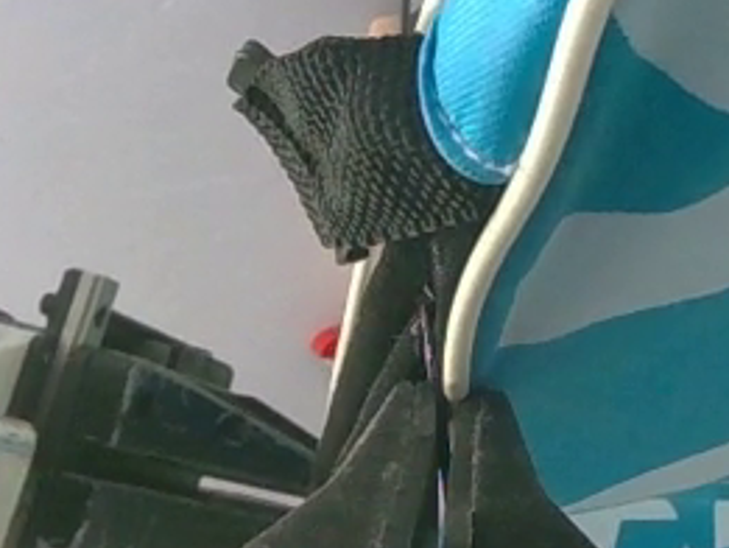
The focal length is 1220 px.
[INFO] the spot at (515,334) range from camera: 138 mm
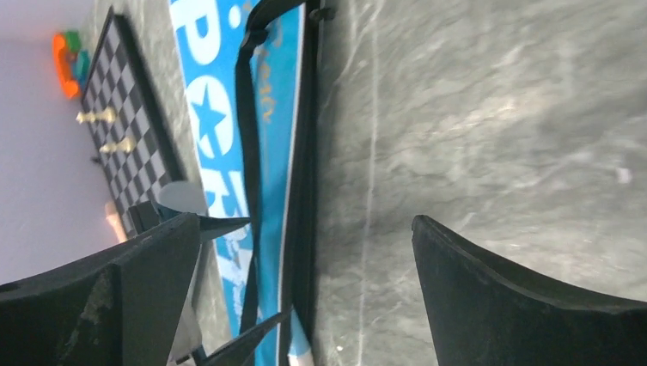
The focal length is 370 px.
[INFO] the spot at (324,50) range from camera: 305 mm
